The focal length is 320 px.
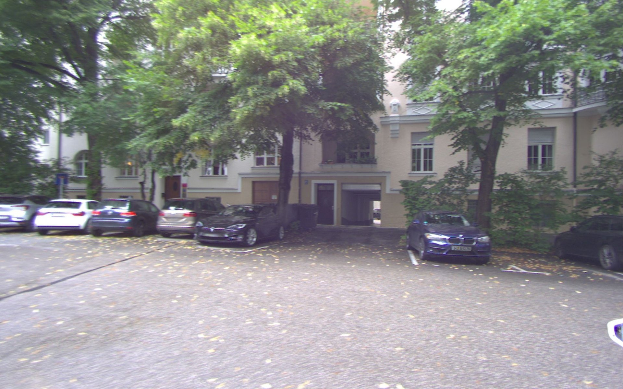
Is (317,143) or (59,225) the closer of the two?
(59,225)

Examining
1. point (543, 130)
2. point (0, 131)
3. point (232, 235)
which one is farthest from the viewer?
point (0, 131)

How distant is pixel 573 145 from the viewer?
1710cm

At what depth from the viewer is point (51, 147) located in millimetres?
26335

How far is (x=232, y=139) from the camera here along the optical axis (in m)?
9.72

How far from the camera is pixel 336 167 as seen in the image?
20247mm

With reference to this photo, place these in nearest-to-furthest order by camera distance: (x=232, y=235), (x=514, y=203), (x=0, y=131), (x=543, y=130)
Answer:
(x=232, y=235) < (x=514, y=203) < (x=543, y=130) < (x=0, y=131)

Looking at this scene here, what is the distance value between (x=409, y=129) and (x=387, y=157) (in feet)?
6.68

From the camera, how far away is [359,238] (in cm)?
1398

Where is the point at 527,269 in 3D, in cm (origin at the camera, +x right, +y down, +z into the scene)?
(497, 164, 743)

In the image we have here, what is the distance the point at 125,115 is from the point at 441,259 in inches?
519

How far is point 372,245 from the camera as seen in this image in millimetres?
12081

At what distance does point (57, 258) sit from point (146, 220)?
217 inches

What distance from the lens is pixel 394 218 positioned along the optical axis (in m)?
19.3

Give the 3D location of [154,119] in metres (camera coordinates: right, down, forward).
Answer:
(-5.56, -2.60, 11.15)

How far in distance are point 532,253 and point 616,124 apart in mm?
10272

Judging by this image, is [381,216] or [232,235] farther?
[381,216]

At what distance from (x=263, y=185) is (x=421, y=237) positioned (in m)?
14.5

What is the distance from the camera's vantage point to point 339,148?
1743cm

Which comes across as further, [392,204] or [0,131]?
[0,131]

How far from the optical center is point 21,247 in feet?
28.9

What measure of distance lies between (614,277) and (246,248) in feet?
29.5

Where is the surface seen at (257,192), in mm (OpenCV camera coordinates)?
(-3838, -279, 21811)
